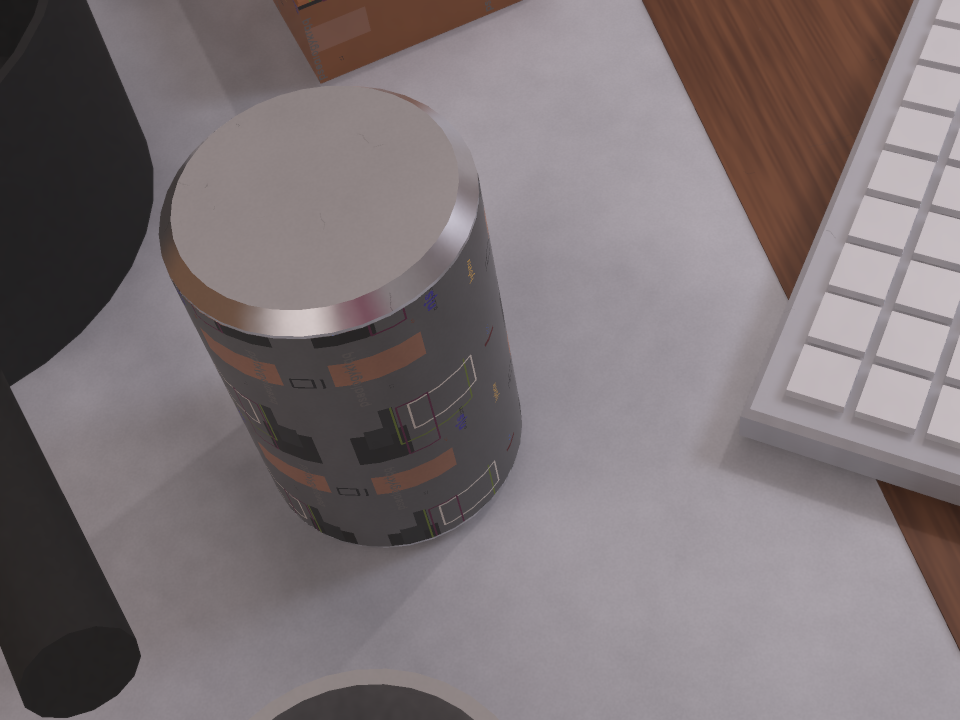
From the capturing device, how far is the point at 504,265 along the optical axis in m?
0.427

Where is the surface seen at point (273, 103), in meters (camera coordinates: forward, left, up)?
(0.323, 0.049, 0.061)

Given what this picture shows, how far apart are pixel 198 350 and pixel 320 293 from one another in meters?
0.145

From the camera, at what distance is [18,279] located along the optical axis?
15.72 inches

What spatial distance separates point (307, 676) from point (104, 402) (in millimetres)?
115

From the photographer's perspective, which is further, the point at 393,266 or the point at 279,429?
the point at 279,429

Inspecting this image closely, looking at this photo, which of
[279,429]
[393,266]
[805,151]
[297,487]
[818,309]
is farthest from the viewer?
[805,151]

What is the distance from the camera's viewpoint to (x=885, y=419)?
36.0cm

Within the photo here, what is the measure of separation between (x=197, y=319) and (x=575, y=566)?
0.127 meters

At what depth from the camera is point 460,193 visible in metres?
0.301

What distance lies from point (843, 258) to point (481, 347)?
125 millimetres

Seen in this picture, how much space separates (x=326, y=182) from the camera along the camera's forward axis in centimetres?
30.7

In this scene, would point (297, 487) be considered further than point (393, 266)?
Yes

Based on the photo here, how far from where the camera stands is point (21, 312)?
408 mm

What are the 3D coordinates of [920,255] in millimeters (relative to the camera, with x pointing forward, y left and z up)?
(389, -126, 30)

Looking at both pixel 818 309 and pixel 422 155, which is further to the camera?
pixel 818 309

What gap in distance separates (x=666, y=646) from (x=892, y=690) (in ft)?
0.186

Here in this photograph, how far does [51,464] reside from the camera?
0.406 meters

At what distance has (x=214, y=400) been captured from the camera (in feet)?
1.352

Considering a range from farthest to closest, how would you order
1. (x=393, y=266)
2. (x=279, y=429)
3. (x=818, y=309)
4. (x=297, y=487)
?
(x=818, y=309)
(x=297, y=487)
(x=279, y=429)
(x=393, y=266)

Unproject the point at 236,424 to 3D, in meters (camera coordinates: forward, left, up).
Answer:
(0.406, 0.073, -0.019)

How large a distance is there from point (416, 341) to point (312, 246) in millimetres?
31

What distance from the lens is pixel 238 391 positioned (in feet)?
1.065
